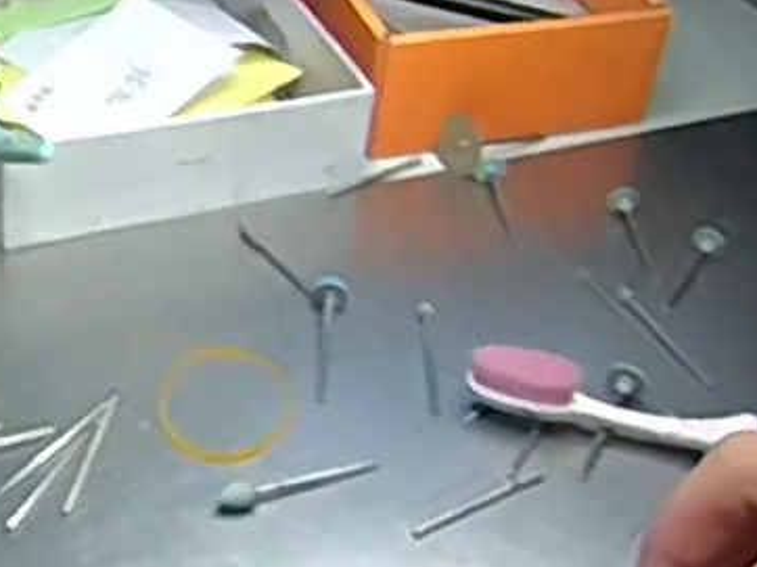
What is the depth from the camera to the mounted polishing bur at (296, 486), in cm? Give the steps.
Edge pixels: (214, 508), (373, 461)
Physical size across the line of sight ≈ 4.4 cm
Size in the image = sqrt((373 - 214)^2 + (508 - 461)^2) = 166 px
Focal length ≈ 1440 px
Distance = focal length * physical size / size in the image = 1440 * 4.4 / 166 = 38.2 cm
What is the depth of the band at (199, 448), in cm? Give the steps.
Edge pixels: (156, 406), (293, 406)
Physical size across the line of sight ≈ 4.0 cm
Size in the image = 293 - 156 = 137 px
Distance = focal length * physical size / size in the image = 1440 * 4.0 / 137 = 42.0 cm
